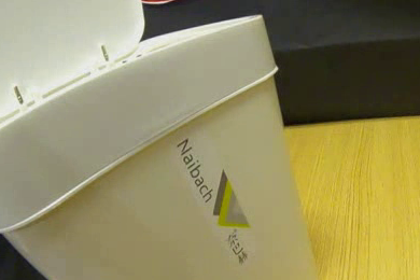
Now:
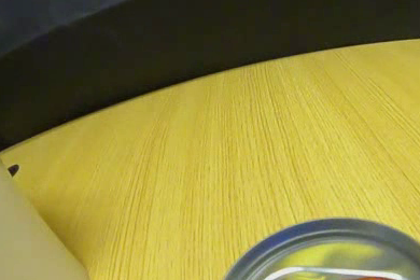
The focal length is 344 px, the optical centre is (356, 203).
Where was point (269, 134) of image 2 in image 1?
out of view
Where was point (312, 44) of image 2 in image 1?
out of view
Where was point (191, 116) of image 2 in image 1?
[390, 160]
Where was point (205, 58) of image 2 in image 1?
[397, 104]
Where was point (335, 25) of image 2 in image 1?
out of view
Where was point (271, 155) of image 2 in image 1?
out of view
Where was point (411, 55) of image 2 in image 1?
out of view
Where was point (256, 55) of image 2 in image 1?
out of view
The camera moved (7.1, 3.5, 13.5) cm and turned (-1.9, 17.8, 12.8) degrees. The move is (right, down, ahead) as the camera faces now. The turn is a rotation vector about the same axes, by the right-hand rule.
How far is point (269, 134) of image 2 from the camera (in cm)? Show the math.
In image 1: out of view, so can't triangulate
Estimated depth ≈ 32.4 cm
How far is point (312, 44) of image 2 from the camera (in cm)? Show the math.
In image 1: out of view, so can't triangulate
Estimated depth ≈ 49.7 cm
